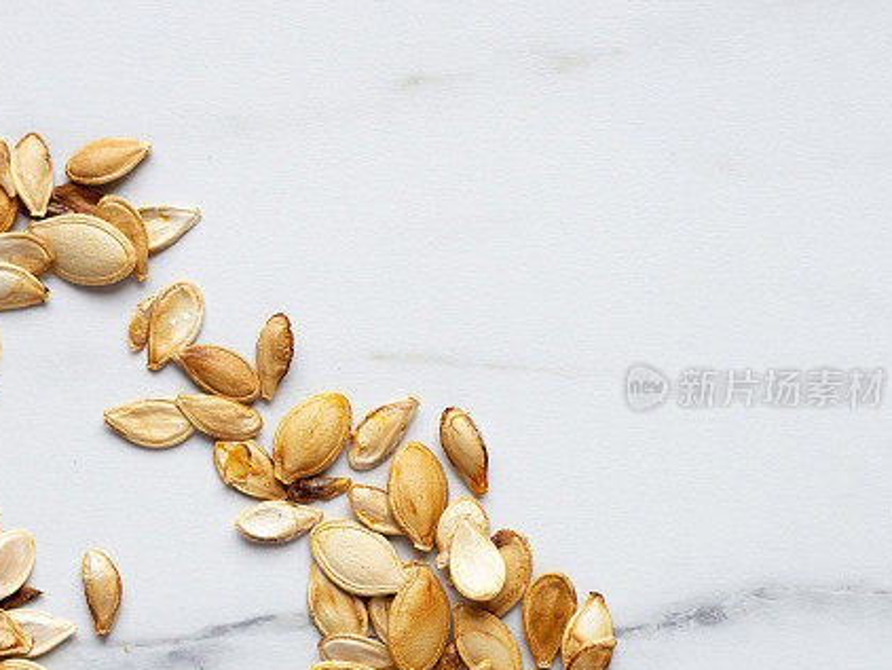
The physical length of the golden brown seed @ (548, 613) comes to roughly 1.3 cm.
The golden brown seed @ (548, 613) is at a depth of 23.4 cm.
